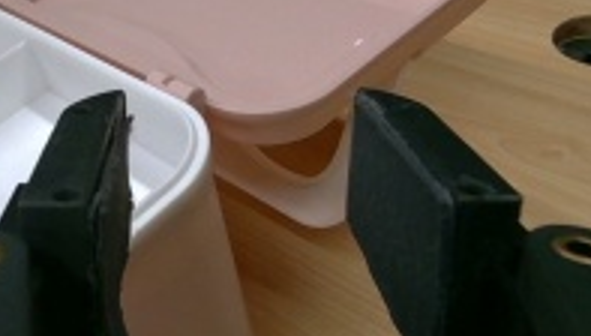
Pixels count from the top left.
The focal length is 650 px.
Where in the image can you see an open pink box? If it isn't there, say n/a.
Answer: (4,142)
